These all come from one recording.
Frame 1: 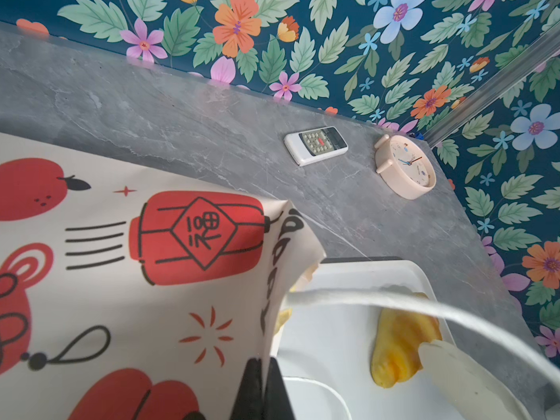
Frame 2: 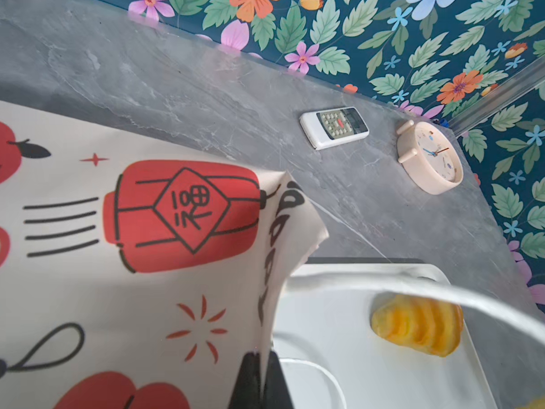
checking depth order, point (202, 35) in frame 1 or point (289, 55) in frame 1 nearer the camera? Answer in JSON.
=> {"estimate": "point (202, 35) in frame 1"}
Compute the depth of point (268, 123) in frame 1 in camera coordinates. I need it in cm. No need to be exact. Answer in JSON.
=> {"estimate_cm": 45}
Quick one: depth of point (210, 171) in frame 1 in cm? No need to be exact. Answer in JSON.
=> {"estimate_cm": 34}
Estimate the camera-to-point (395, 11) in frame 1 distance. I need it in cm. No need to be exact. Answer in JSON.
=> {"estimate_cm": 46}
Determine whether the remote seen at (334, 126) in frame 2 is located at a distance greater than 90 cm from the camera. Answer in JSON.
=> {"estimate": false}
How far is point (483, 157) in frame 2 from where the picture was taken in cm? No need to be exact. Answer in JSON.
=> {"estimate_cm": 72}
